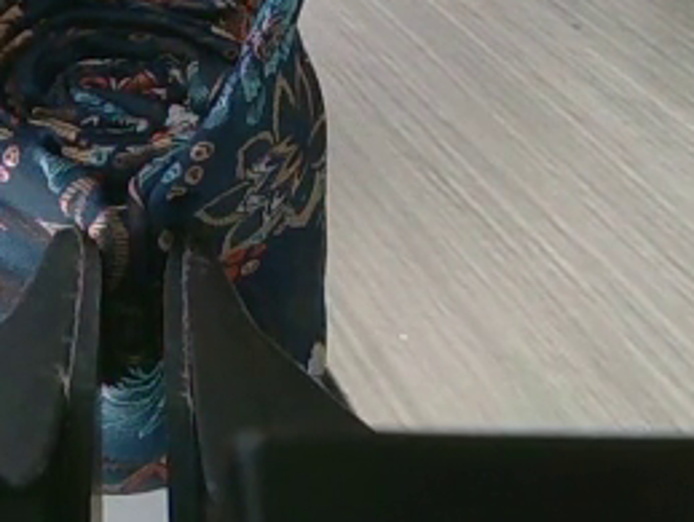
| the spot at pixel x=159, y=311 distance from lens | 138mm |
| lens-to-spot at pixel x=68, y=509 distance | 77mm |
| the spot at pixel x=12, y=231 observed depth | 147mm |
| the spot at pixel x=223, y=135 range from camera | 138mm |
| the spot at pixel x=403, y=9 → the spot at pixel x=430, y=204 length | 64mm |
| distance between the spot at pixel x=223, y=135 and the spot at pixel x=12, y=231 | 35mm |
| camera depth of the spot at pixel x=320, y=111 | 158mm |
